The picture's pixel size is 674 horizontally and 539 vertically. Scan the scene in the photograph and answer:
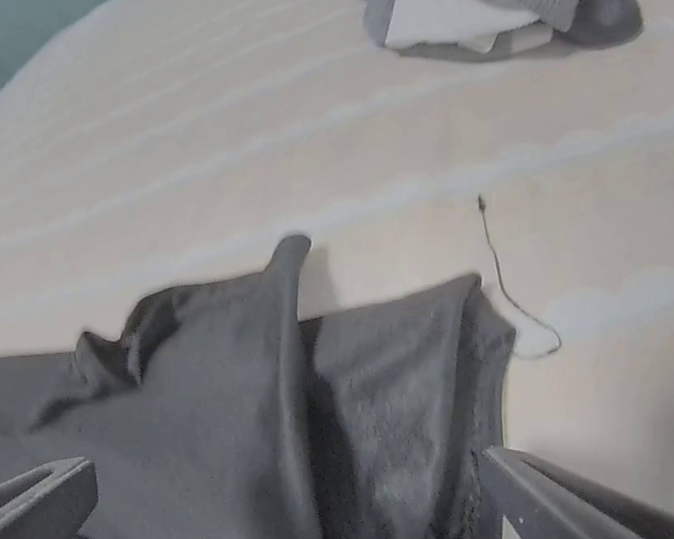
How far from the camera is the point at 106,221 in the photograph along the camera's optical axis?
28.3cm

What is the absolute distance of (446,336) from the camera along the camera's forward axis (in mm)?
135

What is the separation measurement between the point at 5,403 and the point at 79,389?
8.1cm

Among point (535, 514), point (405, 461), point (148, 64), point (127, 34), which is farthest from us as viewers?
point (127, 34)

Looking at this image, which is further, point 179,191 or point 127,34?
point 127,34

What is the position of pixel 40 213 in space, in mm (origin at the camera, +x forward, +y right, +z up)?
(342, -282, 53)

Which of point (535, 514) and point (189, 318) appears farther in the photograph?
point (189, 318)

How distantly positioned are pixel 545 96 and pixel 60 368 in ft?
0.97

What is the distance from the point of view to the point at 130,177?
0.31 metres

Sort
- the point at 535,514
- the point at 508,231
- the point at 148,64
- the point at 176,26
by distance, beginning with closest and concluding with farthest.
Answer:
the point at 535,514 → the point at 508,231 → the point at 148,64 → the point at 176,26

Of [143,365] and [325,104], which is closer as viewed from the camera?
[143,365]

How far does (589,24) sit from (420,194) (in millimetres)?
144

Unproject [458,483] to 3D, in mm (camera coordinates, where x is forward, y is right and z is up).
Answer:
(122, 38, -65)

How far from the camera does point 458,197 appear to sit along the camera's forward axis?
187mm

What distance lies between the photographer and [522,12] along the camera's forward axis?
0.19 meters

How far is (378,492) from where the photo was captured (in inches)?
4.80

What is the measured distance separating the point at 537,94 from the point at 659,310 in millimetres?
128

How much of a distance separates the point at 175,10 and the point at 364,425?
0.71 metres

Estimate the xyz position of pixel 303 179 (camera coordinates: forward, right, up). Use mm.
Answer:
(228, -17, 49)

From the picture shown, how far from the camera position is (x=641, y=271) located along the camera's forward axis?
0.460 ft

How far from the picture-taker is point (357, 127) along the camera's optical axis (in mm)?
237

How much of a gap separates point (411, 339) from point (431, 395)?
19 millimetres

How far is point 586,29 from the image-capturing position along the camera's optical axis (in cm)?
20.2
